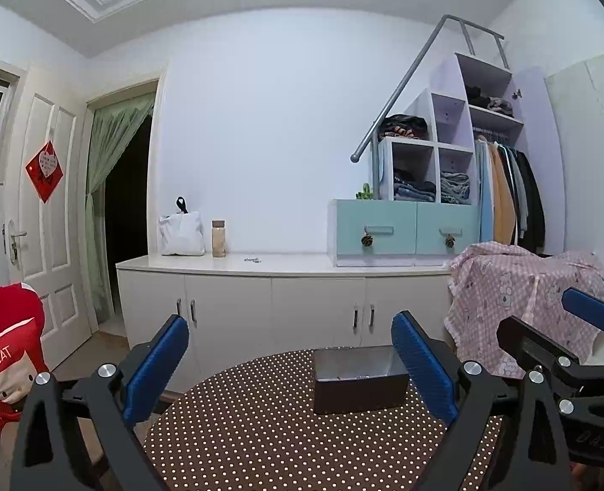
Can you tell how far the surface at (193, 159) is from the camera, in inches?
56.4 inches.
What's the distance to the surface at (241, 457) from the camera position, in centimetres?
23.5 centimetres.
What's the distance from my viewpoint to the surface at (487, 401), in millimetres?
53 millimetres.
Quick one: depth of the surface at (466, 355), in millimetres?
874 millimetres.
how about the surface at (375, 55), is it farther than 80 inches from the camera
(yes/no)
No.
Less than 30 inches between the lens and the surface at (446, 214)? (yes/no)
No.
